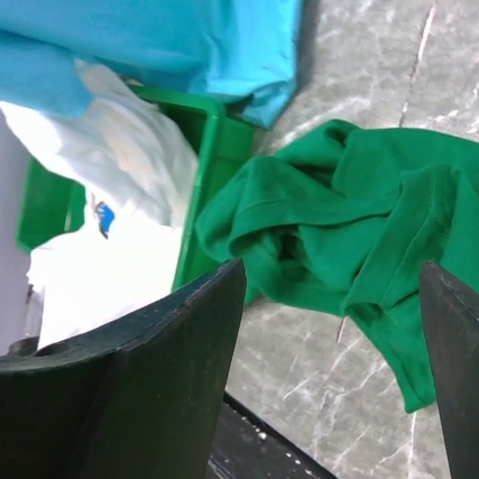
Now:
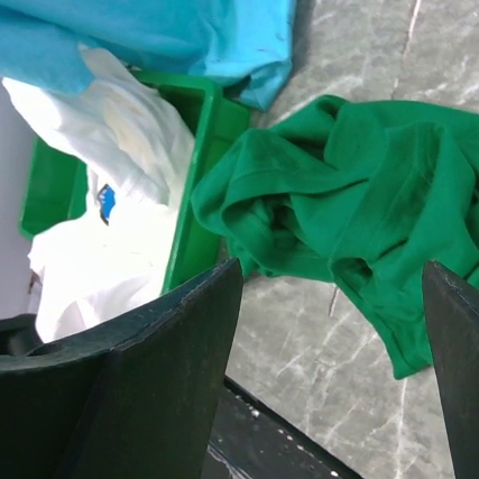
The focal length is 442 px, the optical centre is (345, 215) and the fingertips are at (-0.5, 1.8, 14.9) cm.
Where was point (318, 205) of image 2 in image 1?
[327, 237]
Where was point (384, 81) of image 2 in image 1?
[392, 104]
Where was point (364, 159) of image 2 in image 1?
[374, 189]
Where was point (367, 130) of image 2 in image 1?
[377, 160]
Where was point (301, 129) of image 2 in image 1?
[308, 155]
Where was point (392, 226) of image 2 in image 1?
[407, 273]
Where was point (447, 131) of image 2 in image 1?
[464, 175]
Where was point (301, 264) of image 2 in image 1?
[309, 295]
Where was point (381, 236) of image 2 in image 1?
[397, 284]
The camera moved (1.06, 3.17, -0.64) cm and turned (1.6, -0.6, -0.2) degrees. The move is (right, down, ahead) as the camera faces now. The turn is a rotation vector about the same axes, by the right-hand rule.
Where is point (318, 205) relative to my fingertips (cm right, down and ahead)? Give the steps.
Same point in image 1: (327, 237)
Lens distortion: small
With the camera's turn undone = (327, 237) rotated by (-1.6, 0.6, 0.2) degrees = (332, 249)
Parallax in y = 249 - 205 = 44 px
Pixels from centre = 249 - 215 = 34 px
Depth = (focal length * move down - pixels from centre * move ahead) / parallax = (442 * 3.17 - 34 * (-0.64)) / 44 = (1401.14 - (-21.76)) / 44 = 1422.9 / 44 = 32.3 cm
Right of the camera = (x - centre x) * depth / focal length = (318 - 345) * 32.3 / 442 = -2.0 cm
Down from the camera = (y - centre y) * depth / focal length = (205 - 215) * 32.3 / 442 = -0.7 cm
From the fingertips = (right, down, depth) - fingertips = (-2.0, -0.7, 32.3) - (-0.5, 1.8, 14.9) = (-1.5, -2.5, 17.4) cm
Between the fingers? no
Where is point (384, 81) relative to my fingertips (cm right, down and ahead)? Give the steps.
Same point in image 1: (392, 104)
Lens distortion: small
With the camera's turn undone = (392, 104) rotated by (-1.6, 0.6, 0.2) degrees = (397, 117)
Parallax in y = 117 - 81 = 36 px
Pixels from centre = 117 - 215 = -98 px
Depth = (focal length * move down - pixels from centre * move ahead) / parallax = (442 * 3.17 - (-98) * (-0.64)) / 36 = (1401.14 - 62.72) / 36 = 1338.42 / 36 = 37.2 cm
Right of the camera = (x - centre x) * depth / focal length = (384 - 345) * 37.2 / 442 = 3.3 cm
Down from the camera = (y - centre y) * depth / focal length = (81 - 215) * 37.2 / 442 = -11.3 cm
From the fingertips = (right, down, depth) - fingertips = (3.3, -11.3, 37.2) - (-0.5, 1.8, 14.9) = (3.8, -13.1, 22.3) cm
Between the fingers? no
